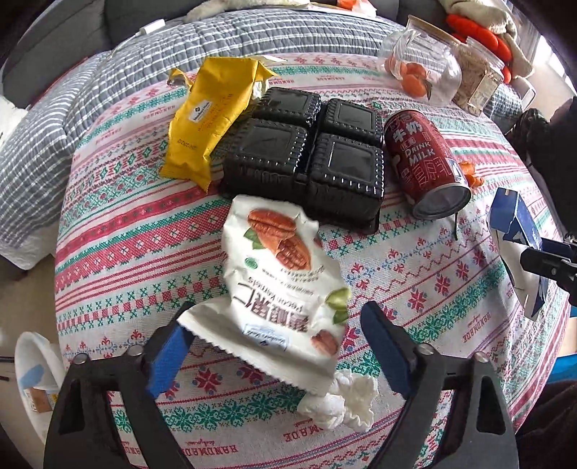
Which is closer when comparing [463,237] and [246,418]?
[246,418]

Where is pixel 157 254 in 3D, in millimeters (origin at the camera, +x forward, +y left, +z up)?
(129, 82, -8)

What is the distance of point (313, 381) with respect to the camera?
0.274ft

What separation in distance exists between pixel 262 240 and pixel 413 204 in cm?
10.5

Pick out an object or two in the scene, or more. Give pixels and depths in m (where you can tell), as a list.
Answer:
- crumpled white tissue (343, 400): 0.087 m
- white pecan snack bag (284, 288): 0.101 m
- red milk can (426, 158): 0.121 m
- yellow bag (209, 115): 0.138 m
- black plastic tray (307, 152): 0.132 m
- grey striped sofa cover (43, 137)

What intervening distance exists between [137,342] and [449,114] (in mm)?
434

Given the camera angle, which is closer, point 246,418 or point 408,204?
point 246,418

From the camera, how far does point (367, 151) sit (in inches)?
5.01

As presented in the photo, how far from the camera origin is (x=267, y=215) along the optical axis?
11.9 cm

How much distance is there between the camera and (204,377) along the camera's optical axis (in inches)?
4.05

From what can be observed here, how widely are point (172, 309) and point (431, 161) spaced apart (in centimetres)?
19.2

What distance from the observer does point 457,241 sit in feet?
0.458

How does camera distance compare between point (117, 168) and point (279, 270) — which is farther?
point (117, 168)

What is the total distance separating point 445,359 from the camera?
5.9cm

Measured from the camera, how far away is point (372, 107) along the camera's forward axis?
198mm

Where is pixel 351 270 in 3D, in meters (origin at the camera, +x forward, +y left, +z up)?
(0.130, -0.042, -0.017)

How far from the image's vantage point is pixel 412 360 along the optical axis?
0.206 ft

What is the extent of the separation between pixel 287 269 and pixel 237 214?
40 mm
